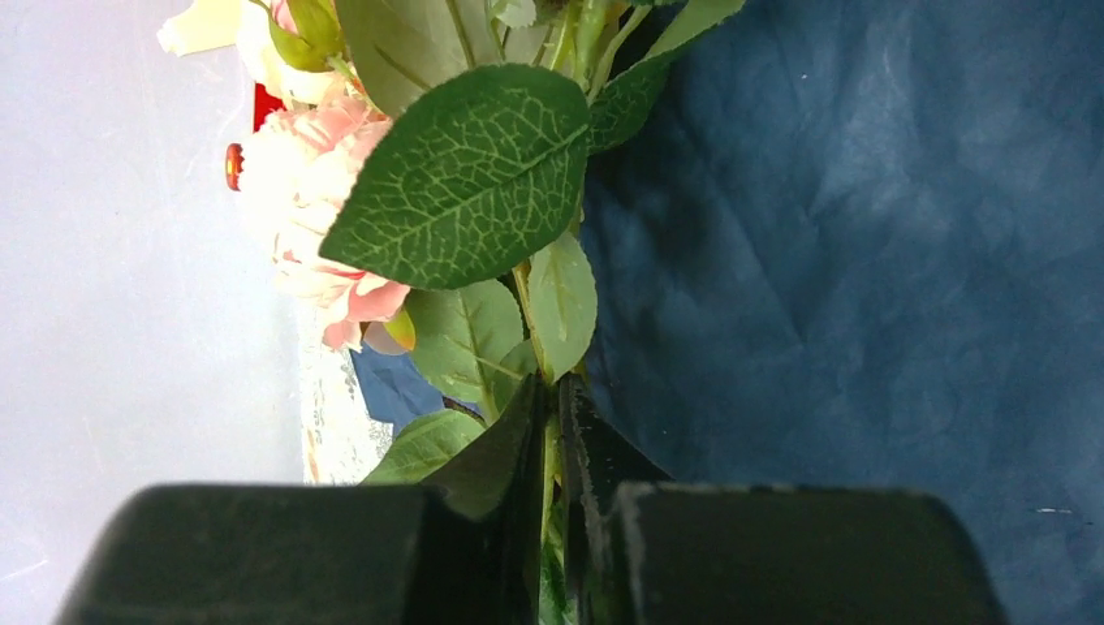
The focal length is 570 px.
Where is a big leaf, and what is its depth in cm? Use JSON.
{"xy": [469, 182], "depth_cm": 9.8}
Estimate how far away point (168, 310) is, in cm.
46.6
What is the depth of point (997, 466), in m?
0.101
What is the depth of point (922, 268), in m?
0.106
